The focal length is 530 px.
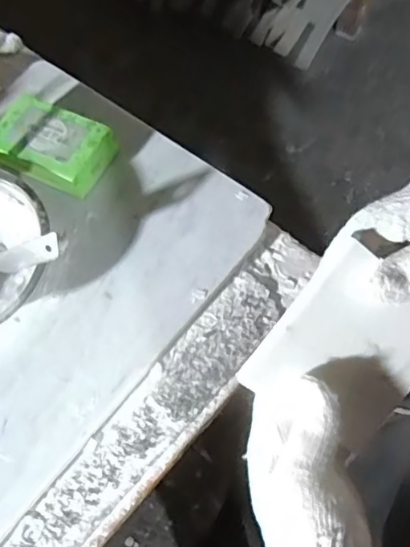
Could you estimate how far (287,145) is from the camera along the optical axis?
59.89 inches

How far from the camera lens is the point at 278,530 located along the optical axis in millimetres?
292

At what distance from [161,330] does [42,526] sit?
16.1 centimetres

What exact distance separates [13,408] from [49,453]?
0.143ft

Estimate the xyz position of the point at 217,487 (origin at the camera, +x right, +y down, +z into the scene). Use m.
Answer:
(0.027, 0.448, 1.086)

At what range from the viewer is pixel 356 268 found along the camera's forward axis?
0.958ft

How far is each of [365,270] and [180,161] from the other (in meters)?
0.230

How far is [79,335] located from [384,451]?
277mm

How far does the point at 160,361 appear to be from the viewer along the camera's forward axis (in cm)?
40.2

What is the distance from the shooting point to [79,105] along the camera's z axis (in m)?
0.519

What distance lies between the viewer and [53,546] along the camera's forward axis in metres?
0.359

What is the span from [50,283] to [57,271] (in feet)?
0.038

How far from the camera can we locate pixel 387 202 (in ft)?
0.965

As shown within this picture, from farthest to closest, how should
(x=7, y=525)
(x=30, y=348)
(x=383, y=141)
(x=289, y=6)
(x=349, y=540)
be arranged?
1. (x=383, y=141)
2. (x=289, y=6)
3. (x=30, y=348)
4. (x=7, y=525)
5. (x=349, y=540)

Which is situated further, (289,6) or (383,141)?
(383,141)

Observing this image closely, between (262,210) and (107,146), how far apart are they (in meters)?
0.143

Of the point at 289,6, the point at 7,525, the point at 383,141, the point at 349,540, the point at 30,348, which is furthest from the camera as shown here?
the point at 383,141

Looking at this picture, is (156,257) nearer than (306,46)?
Yes

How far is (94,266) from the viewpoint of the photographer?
433mm

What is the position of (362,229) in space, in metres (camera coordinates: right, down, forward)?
(0.087, -0.024, 0.296)

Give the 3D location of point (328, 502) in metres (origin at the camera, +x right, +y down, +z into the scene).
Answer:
(0.066, 0.123, 0.277)

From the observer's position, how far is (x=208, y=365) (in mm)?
399

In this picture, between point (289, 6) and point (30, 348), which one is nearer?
point (30, 348)
